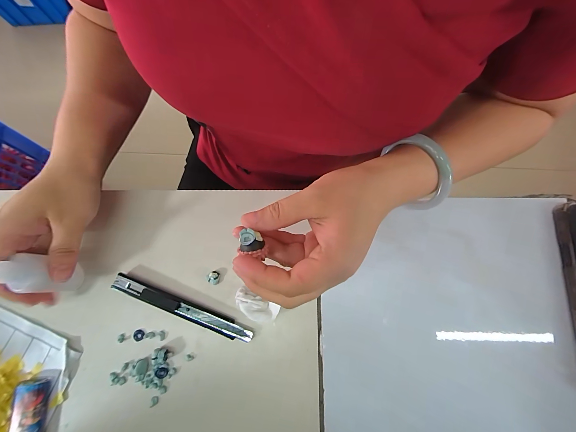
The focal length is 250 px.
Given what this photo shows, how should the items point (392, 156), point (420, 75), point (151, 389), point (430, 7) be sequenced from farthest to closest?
1. point (151, 389)
2. point (392, 156)
3. point (420, 75)
4. point (430, 7)

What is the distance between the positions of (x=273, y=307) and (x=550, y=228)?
0.277 metres

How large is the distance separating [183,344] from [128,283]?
0.076 meters

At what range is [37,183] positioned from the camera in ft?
0.651

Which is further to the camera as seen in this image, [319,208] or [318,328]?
[318,328]

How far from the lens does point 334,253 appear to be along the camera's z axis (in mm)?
146

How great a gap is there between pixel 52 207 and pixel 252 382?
21.8cm

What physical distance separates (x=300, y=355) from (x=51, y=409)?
21.1cm

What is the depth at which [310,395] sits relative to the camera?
20.8 centimetres

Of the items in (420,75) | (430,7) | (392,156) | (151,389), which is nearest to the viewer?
(430,7)

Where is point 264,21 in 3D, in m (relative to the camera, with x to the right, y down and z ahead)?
(-0.013, -0.104, 0.133)

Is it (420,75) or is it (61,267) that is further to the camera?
(61,267)

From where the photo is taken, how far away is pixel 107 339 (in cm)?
22.0

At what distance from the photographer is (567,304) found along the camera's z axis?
220mm

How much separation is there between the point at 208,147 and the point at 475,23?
1.119 ft

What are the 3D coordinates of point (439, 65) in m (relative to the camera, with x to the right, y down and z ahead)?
(0.081, -0.081, 0.133)

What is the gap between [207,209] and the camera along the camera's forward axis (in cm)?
25.4

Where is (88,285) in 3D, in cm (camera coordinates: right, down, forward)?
(-18.9, 6.6, 23.4)

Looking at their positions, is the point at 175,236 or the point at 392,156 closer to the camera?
the point at 392,156

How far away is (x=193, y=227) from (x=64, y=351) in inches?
5.86

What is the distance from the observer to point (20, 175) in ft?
2.639

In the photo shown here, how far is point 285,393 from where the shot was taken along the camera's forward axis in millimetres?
211

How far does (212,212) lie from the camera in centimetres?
25.3
